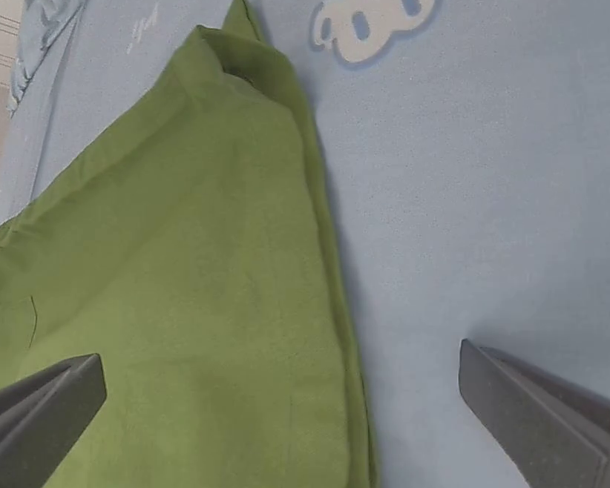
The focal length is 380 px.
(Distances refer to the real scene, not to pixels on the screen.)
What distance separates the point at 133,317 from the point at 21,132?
84.4 cm

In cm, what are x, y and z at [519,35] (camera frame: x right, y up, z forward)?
(5.8, 5.2, 8.5)

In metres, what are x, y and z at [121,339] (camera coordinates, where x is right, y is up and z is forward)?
(-0.090, -0.050, 0.180)

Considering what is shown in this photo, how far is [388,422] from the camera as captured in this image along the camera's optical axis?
0.105m

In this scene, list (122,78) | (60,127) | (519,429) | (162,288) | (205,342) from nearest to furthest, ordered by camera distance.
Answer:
(519,429)
(205,342)
(162,288)
(122,78)
(60,127)

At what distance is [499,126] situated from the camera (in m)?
0.090

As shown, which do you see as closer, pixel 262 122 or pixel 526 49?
pixel 526 49

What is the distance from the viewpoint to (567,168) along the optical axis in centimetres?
7.9

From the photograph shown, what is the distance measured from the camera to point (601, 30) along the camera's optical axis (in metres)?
0.071

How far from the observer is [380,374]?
108mm

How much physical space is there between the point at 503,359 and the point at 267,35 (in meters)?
0.150

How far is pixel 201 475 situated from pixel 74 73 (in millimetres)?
491

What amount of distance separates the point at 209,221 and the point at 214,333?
0.044 meters

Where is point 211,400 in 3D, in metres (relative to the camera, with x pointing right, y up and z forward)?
(-0.034, -0.059, 0.138)

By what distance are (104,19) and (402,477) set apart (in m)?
0.487

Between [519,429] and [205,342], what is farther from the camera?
[205,342]

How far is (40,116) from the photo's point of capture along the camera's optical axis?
555 millimetres

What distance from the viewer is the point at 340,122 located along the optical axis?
0.405 ft

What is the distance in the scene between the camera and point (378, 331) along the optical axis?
110 mm

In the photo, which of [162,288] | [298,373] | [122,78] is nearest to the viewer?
[298,373]

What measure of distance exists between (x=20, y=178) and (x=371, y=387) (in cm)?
75.8

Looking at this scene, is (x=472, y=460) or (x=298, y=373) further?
(x=298, y=373)

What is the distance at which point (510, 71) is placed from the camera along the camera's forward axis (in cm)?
8.7
